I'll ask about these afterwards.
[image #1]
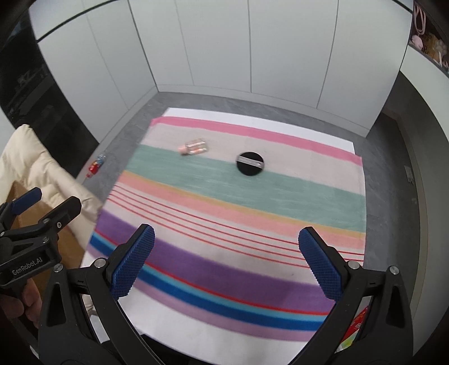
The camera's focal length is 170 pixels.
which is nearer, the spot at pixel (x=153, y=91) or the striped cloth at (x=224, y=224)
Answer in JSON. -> {"estimate": "striped cloth at (x=224, y=224)"}
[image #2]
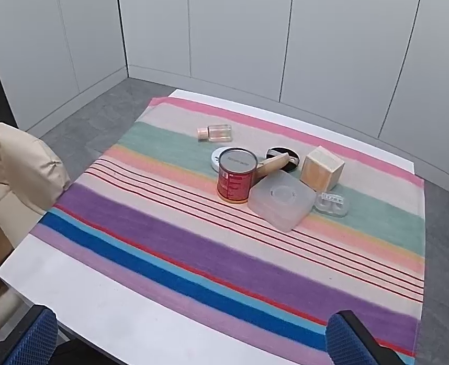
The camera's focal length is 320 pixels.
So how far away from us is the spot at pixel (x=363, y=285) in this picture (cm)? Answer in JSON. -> {"estimate_cm": 37.9}
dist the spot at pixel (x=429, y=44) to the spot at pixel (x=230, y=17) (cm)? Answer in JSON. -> {"estimate_cm": 79.8}
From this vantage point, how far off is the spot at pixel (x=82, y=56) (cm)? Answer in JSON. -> {"estimate_cm": 137.2}
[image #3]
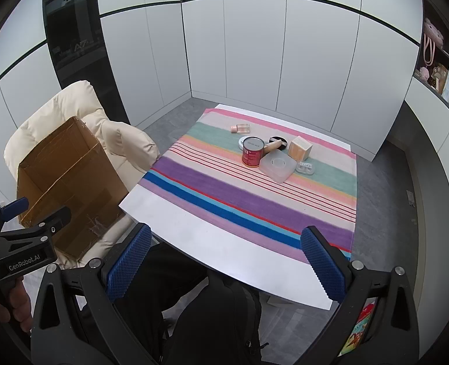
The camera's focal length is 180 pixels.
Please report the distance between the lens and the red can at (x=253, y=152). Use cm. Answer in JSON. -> {"estimate_cm": 42.3}
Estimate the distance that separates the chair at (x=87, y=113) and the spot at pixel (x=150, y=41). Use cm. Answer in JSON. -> {"estimate_cm": 88.6}
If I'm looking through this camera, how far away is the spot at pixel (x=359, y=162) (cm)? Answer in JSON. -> {"estimate_cm": 106.5}
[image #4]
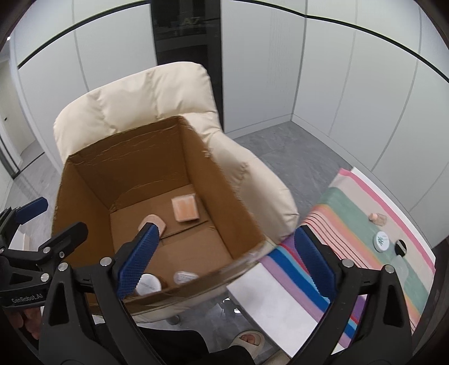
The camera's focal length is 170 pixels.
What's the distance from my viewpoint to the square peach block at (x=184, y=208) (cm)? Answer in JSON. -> {"estimate_cm": 38.8}
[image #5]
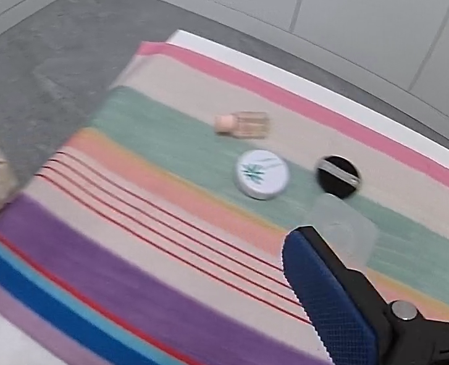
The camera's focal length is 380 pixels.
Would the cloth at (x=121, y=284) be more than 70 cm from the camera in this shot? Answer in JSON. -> {"estimate": false}
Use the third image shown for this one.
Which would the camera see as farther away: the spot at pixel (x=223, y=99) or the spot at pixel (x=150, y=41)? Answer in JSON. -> {"estimate": "spot at pixel (x=223, y=99)"}
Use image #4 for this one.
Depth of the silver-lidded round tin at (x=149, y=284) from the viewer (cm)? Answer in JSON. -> {"estimate_cm": 24.5}
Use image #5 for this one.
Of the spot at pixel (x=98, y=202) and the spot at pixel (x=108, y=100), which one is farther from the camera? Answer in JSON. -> {"estimate": "spot at pixel (x=108, y=100)"}
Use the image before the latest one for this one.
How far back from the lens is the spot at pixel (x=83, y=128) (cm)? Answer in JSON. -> {"estimate_cm": 33.9}
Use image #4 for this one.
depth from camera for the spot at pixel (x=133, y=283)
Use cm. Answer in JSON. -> {"estimate_cm": 6.8}
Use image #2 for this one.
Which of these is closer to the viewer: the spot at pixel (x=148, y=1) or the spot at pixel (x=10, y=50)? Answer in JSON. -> {"estimate": "spot at pixel (x=10, y=50)"}
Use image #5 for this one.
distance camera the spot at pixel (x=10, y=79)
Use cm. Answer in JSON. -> {"estimate_cm": 100.4}
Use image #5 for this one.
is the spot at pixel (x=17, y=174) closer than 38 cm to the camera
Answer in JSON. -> {"estimate": false}
